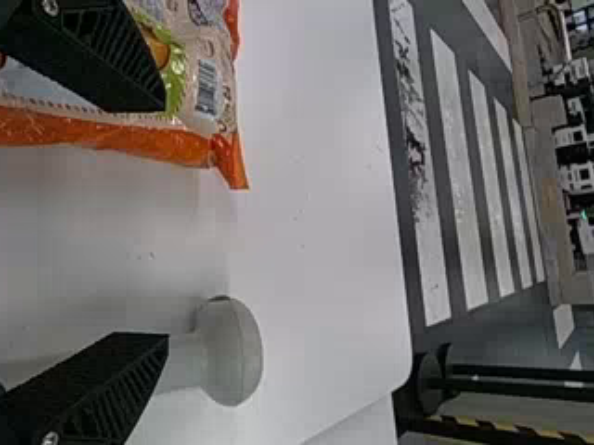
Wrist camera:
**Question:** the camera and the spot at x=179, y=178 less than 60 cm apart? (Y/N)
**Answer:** Y

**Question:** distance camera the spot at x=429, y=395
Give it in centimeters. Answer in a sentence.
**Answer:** From the lens, the spot at x=429, y=395 is about 216.2 cm away.

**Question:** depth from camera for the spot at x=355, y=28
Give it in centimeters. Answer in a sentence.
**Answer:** Along the camera's viewing axis, the spot at x=355, y=28 is 57.4 cm out.

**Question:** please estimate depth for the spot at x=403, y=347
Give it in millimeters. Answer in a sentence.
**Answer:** The z-distance from the camera to the spot at x=403, y=347 is 538 mm.

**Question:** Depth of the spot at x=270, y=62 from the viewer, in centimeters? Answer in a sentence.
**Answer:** Seen from the camera, the spot at x=270, y=62 lies at a depth of 41.9 cm.

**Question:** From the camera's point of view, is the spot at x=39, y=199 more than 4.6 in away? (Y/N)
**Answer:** Y

